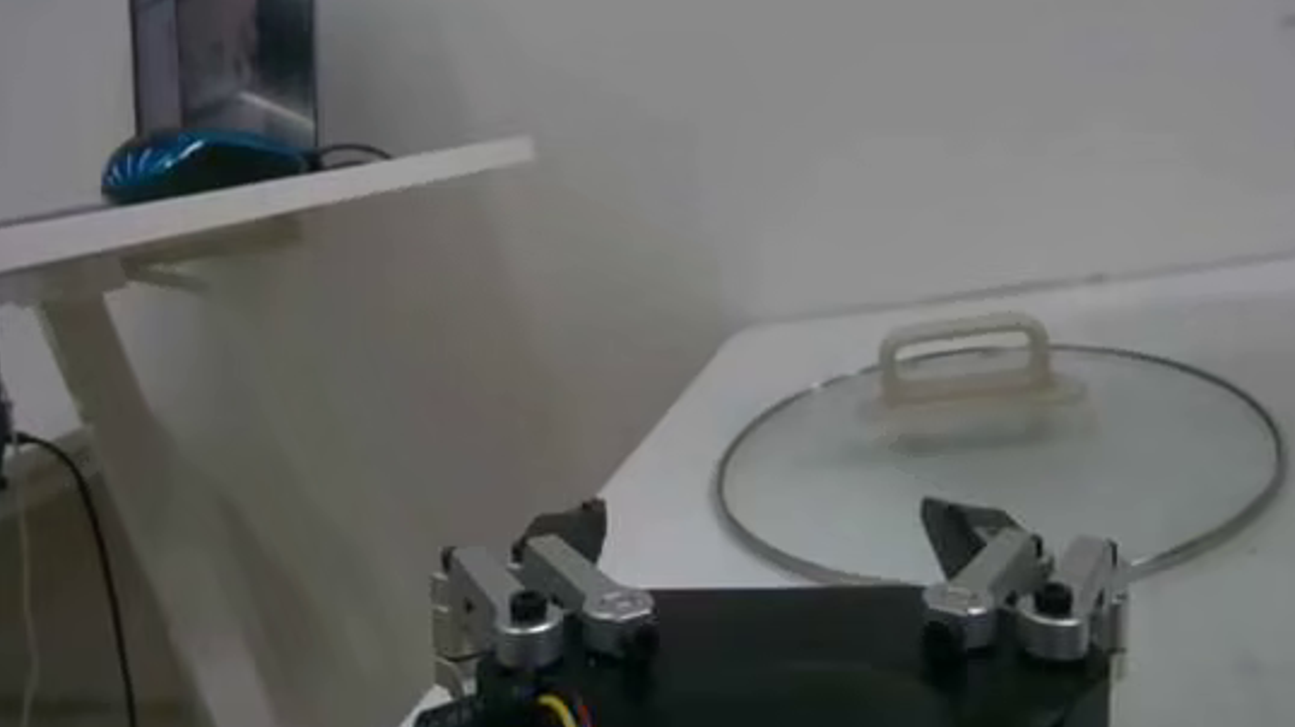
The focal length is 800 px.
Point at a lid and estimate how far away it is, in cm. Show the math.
Pixel: (1089, 439)
Edge pixels: (724, 454), (1282, 441)
Size in the image = √((1282 − 724)² + (454 − 441)²) = 558 px
Actual size ≈ 28.7 cm
Depth = focal length × actual size / size in the image = 800 × 28.7 / 558 = 41.1 cm
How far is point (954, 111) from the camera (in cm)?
67.7
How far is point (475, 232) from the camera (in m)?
0.833
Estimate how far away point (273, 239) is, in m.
0.538
